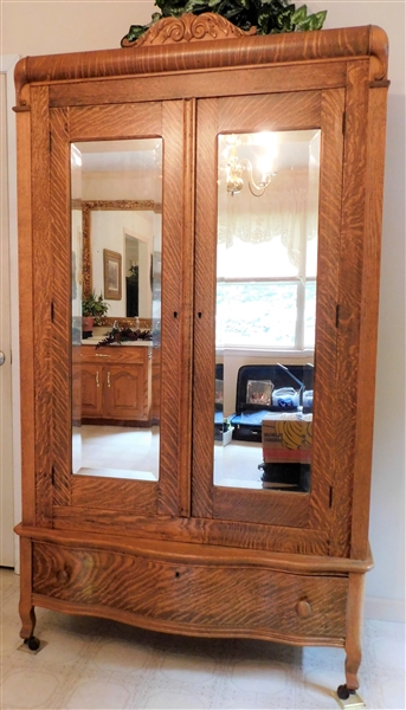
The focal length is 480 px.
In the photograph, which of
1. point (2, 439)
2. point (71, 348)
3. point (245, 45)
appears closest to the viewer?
point (245, 45)

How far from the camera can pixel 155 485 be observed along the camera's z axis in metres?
1.46

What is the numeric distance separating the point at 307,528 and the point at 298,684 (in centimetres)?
54

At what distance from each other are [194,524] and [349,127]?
1189 mm

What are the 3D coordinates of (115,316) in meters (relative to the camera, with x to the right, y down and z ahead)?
(-0.27, -0.12, 1.48)

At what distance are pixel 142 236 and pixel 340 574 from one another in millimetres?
1127

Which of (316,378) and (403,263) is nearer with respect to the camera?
(316,378)

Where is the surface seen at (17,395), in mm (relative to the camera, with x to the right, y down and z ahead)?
(-793, 174, 2043)

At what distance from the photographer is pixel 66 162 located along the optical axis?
142 centimetres

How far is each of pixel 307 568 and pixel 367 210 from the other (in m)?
0.99

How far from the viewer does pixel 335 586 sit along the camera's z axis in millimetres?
1357

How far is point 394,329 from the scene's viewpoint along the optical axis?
1749 mm

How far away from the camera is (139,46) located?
1.34m

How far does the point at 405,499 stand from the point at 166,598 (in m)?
0.96

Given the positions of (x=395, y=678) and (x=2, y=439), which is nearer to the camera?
(x=395, y=678)

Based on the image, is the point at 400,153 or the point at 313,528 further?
the point at 400,153

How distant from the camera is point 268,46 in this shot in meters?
1.25

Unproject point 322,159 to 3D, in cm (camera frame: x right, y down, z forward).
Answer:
(32, -52, 128)

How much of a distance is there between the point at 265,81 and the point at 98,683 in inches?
71.5

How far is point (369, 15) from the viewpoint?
5.47ft

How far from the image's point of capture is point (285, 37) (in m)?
1.24

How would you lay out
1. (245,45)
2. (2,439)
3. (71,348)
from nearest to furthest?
(245,45), (71,348), (2,439)

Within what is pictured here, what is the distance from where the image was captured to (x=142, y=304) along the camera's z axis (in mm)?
1441
